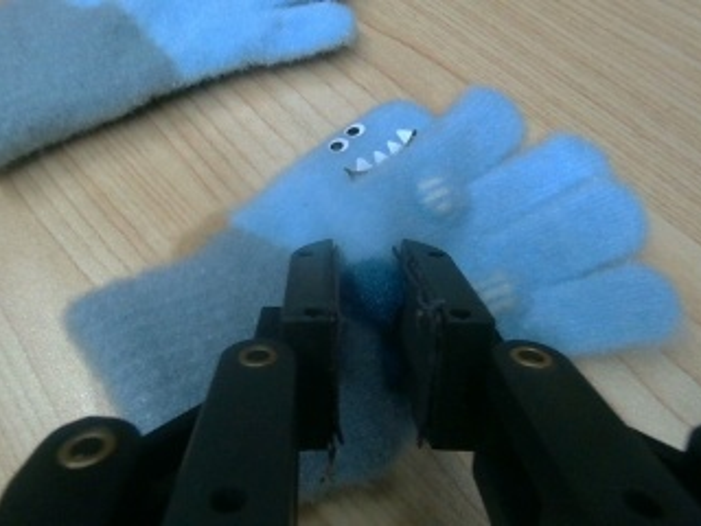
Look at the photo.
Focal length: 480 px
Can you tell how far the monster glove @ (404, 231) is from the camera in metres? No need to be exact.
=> Approximately 0.10 meters
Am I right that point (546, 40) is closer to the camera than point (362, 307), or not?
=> No
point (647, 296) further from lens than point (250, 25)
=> No
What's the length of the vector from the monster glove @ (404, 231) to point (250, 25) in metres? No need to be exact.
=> Approximately 0.08 meters
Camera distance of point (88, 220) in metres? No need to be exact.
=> Approximately 0.12 meters
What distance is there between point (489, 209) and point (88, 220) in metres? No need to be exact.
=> Approximately 0.10 meters
